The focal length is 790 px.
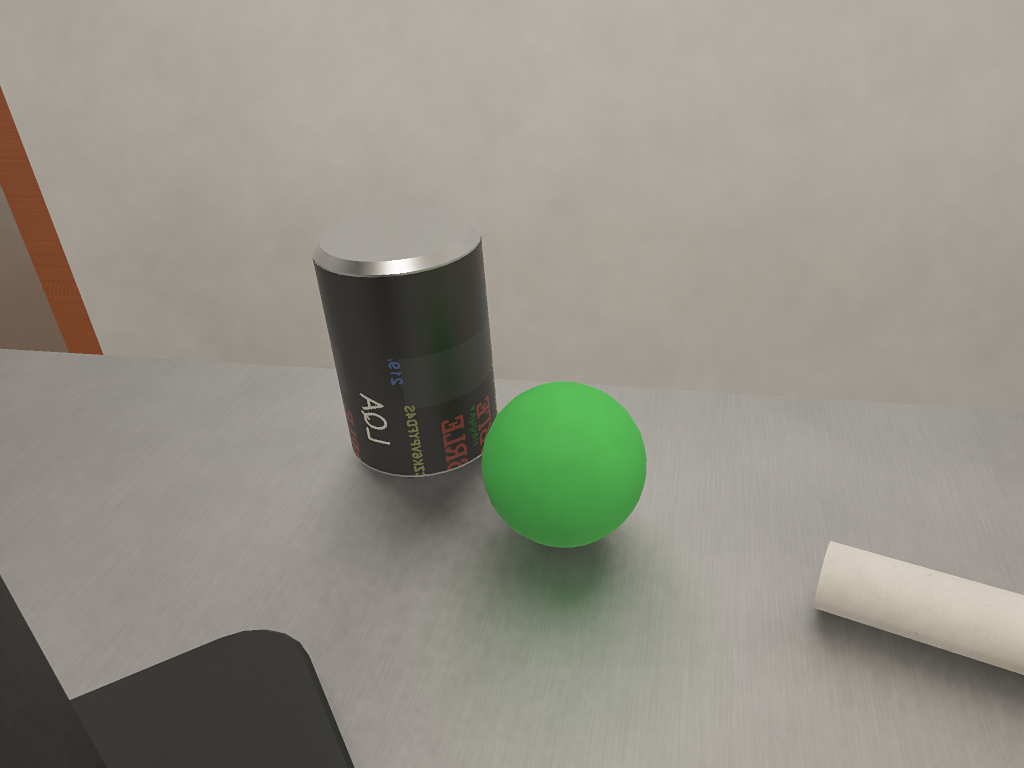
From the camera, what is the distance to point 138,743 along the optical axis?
252 mm

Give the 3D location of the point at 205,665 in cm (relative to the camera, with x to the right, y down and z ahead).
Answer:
(-10.7, 9.8, 27.7)

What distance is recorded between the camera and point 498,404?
42.6 cm

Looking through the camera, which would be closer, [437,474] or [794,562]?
[794,562]

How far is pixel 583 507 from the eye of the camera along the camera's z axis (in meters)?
0.293

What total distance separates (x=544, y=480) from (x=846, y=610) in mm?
114

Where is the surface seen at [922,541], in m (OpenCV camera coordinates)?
(0.164, 0.063, 0.318)

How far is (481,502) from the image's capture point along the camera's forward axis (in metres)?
0.357

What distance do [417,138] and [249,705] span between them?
398 mm

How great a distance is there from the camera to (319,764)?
0.793 ft

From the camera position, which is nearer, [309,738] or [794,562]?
[309,738]

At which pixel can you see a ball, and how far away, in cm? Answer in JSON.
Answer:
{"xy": [564, 464], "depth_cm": 29.0}

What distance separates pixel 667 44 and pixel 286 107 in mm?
264

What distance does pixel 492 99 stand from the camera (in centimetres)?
52.3

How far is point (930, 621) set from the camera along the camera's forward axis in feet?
0.861

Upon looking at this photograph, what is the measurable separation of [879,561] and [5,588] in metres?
0.258

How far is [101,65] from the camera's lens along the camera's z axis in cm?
57.3

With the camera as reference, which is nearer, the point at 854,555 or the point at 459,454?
the point at 854,555
